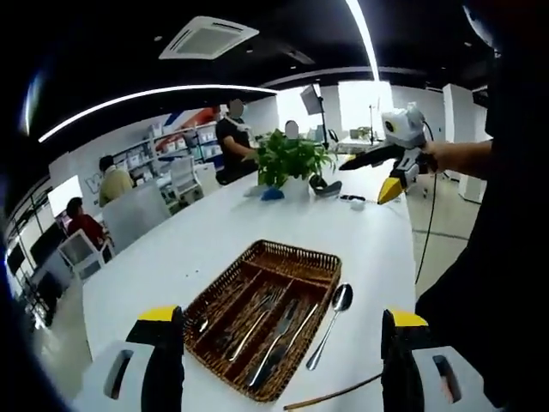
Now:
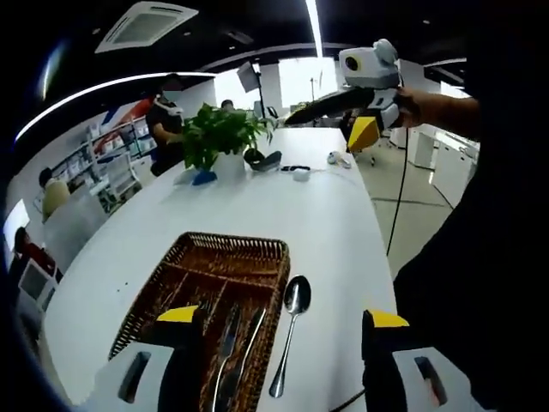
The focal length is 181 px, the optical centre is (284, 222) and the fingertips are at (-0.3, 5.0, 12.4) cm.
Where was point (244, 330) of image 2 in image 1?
[298, 317]
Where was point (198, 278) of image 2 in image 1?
[269, 275]
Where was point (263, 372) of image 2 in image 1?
[306, 349]
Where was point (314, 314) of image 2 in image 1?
[352, 313]
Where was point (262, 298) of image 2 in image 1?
[316, 295]
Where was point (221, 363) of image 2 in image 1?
[275, 338]
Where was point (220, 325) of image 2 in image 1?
[280, 311]
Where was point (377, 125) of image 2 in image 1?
[401, 184]
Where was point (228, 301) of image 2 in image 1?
[289, 295]
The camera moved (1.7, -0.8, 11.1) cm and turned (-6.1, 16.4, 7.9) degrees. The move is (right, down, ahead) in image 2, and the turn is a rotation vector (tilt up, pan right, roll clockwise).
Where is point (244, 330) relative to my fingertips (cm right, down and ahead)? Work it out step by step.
Match in image 1: (298, 317)
Lens distortion: too large to triangulate
Depth ≈ 23.5 cm
Right of the camera ≈ -6.0 cm
Down from the camera ≈ 16.5 cm
From the fingertips = (right, down, depth) − fingertips = (-6.0, 16.5, 23.5) − (-0.3, 5.0, 12.4) = (-5.7, 11.5, 11.1) cm
Would closing now pinch that exact spot? no
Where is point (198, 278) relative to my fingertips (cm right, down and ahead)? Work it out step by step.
Match in image 1: (269, 275)
Lens distortion: too large to triangulate
Depth ≈ 29.1 cm
Right of the camera ≈ -15.6 cm
Down from the camera ≈ 10.2 cm
From the fingertips = (right, down, depth) − fingertips = (-15.6, 10.2, 29.1) − (-0.3, 5.0, 12.4) = (-15.3, 5.2, 16.7) cm
Would closing now pinch that exact spot? no
